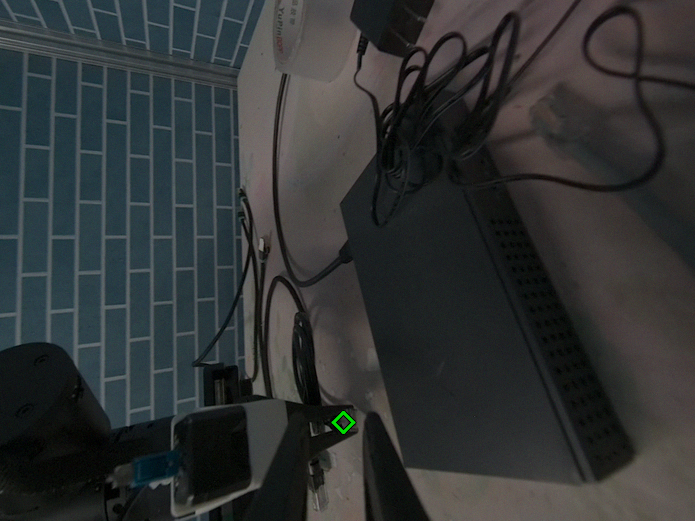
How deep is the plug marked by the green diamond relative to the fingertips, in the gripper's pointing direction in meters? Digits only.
0.084
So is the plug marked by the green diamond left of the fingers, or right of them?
right
